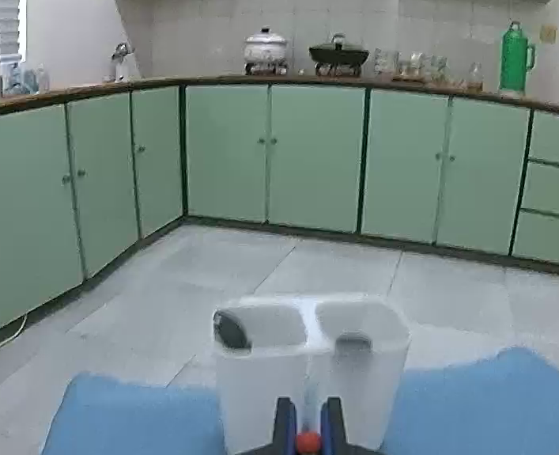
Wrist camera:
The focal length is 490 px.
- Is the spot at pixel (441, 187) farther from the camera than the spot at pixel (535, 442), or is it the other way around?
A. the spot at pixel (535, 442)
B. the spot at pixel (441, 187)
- B. the spot at pixel (441, 187)
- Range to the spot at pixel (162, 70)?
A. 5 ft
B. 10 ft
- B. 10 ft
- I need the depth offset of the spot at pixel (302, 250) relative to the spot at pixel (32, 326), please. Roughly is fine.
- 2 ft
